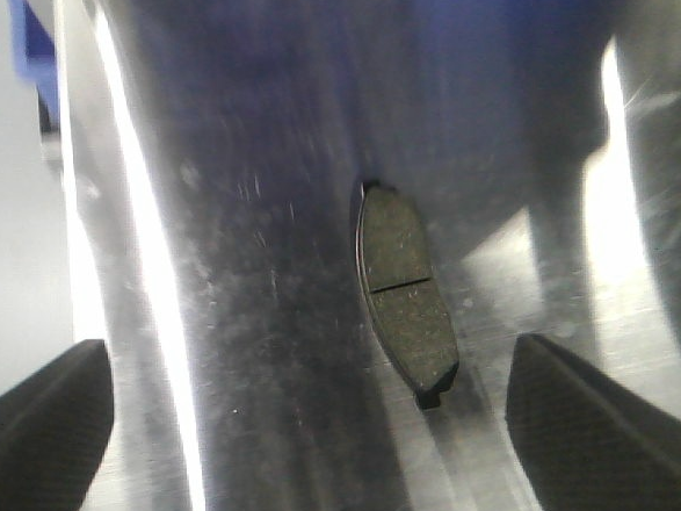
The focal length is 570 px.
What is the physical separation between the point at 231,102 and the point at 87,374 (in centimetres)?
24.4

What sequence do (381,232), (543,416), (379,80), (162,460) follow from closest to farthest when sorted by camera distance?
(543,416)
(162,460)
(381,232)
(379,80)

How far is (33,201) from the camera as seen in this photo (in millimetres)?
1029

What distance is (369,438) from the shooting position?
0.265 m

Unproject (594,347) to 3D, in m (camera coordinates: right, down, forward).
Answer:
(0.121, 0.044, 0.284)

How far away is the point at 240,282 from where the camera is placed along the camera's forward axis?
0.287 meters

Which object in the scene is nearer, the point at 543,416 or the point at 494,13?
the point at 543,416

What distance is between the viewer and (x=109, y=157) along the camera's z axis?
30.5cm

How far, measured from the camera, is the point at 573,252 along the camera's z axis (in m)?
0.299

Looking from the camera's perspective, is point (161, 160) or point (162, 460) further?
point (161, 160)

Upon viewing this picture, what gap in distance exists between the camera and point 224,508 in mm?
251

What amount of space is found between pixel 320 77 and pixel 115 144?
12.1 centimetres

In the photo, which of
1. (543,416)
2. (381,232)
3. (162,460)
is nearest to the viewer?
(543,416)

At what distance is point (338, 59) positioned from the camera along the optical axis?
0.331m

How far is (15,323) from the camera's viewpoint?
39.00 inches

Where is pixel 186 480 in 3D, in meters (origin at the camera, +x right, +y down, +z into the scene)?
(-0.068, 0.098, 0.254)

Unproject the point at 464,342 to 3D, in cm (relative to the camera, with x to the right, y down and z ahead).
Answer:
(6.0, 4.1, 28.2)

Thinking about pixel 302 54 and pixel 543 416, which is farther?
pixel 302 54

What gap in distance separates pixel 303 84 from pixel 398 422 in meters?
0.189

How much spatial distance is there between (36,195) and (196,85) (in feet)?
2.794

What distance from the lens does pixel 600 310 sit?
0.291m

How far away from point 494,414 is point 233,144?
190 mm

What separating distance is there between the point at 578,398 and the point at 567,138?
25.7 cm
